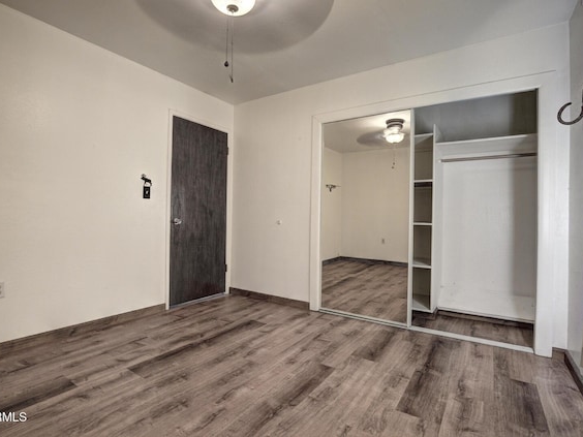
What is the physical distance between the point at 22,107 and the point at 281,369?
2845mm

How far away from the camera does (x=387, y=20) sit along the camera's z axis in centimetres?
245

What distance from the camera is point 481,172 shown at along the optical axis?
3440 millimetres

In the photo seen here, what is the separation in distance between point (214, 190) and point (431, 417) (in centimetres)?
331

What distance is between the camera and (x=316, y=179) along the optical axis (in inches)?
142

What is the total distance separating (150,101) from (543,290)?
405 cm

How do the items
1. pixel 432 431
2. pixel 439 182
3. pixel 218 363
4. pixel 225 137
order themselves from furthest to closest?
pixel 225 137 > pixel 439 182 > pixel 218 363 > pixel 432 431

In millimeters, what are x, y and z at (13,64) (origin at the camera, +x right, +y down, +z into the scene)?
(-2157, -1196, 2341)

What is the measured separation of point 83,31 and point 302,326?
10.9ft

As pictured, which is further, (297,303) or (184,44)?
(297,303)

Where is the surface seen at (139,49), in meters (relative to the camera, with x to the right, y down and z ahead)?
(-1.45, -1.61, 2.89)

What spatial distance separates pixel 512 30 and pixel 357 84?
136 cm

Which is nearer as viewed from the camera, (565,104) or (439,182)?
(565,104)

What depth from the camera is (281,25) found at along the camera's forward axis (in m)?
2.49

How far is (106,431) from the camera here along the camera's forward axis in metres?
1.51

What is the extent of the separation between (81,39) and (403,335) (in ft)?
13.1

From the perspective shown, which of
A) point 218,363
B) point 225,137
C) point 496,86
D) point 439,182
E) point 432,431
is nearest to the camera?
point 432,431

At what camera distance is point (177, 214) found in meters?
3.59

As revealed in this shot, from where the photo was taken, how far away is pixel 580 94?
2.19m

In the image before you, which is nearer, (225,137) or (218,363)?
(218,363)

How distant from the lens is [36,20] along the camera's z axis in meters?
2.45

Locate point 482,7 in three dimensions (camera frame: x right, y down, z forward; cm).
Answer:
(139, -154, 229)

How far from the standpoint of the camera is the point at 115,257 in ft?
9.87
